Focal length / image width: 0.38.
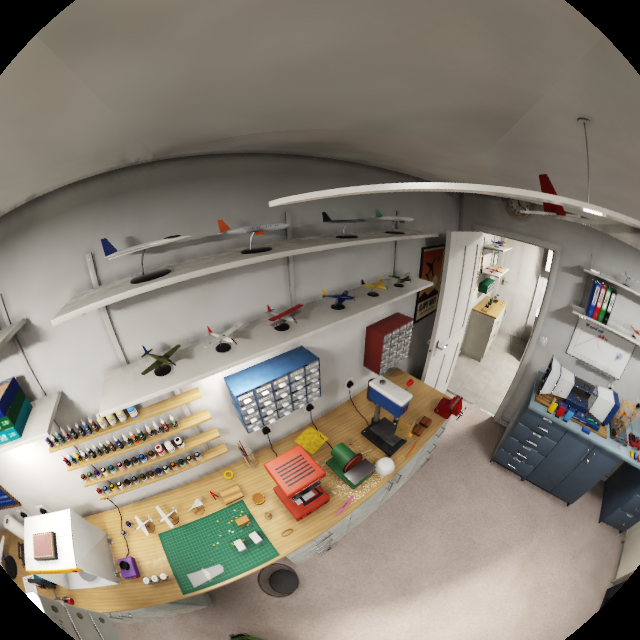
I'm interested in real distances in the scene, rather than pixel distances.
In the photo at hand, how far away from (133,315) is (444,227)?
2.27 m

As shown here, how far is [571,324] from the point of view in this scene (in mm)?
1329

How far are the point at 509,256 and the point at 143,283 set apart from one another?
16.847 feet

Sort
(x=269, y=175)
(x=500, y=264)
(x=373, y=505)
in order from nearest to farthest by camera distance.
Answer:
(x=269, y=175)
(x=373, y=505)
(x=500, y=264)

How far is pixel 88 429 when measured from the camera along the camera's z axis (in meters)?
0.60

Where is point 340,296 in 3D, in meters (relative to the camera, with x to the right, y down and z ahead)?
(0.093, -0.106, 1.091)

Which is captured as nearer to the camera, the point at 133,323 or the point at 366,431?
the point at 133,323

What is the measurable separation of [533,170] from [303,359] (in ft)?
4.37

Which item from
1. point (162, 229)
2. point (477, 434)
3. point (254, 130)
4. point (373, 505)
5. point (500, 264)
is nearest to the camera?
point (254, 130)

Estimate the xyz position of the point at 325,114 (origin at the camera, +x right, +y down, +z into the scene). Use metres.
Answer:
(0.013, -0.495, 0.438)

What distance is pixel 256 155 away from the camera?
0.78m

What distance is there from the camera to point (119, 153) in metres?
0.38

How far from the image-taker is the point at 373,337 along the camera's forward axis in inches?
60.85

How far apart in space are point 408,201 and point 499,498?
2.65 m

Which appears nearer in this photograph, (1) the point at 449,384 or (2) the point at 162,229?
(2) the point at 162,229

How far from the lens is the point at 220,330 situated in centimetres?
95.9

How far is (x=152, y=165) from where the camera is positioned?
0.56 metres

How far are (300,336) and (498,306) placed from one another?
12.272 feet

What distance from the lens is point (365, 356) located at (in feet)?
5.46

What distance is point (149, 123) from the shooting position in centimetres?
29.8

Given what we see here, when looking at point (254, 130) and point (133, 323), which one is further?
point (133, 323)

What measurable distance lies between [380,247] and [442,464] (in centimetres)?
206.3

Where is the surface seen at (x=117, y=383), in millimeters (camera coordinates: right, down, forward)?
(-706, 221, 619)
